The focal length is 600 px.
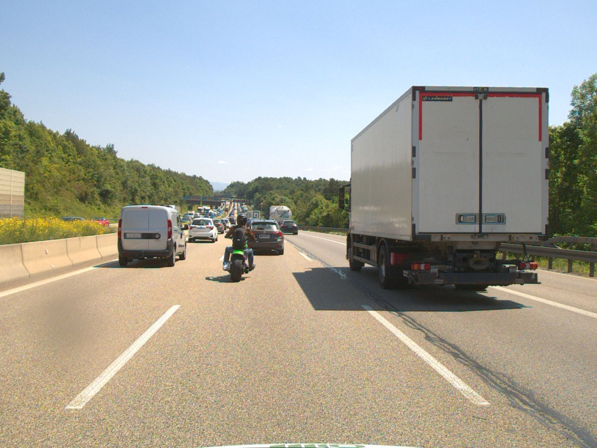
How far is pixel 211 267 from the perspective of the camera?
19.3 m

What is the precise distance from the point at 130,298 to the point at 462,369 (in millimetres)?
7262

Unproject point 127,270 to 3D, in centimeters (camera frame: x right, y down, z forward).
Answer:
(-509, 131, 1782)

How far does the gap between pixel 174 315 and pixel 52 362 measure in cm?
329

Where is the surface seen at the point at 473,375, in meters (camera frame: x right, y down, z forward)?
(1.78, 1.47, 6.20)

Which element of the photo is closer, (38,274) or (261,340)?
(261,340)

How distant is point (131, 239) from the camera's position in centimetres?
1817

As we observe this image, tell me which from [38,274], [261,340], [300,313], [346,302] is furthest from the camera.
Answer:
[38,274]

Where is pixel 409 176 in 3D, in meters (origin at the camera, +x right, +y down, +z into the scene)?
(2.14, -0.86, 11.61)

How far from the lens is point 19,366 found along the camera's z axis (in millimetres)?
6271

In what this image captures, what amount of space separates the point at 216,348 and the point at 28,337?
2603mm

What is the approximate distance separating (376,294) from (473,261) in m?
2.13

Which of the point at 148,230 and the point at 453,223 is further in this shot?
the point at 148,230

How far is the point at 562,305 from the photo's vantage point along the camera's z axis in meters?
11.5

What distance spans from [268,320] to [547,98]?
5.92m

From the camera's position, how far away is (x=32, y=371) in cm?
600

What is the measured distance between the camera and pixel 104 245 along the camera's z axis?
22.9m

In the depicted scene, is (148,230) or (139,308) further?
(148,230)

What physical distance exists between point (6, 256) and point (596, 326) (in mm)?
12367

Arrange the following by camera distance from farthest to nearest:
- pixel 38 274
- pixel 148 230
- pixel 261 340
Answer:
pixel 148 230 > pixel 38 274 > pixel 261 340

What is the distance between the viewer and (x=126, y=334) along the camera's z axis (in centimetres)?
807

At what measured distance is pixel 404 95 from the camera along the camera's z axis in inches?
425

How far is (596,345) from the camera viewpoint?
7.84 m
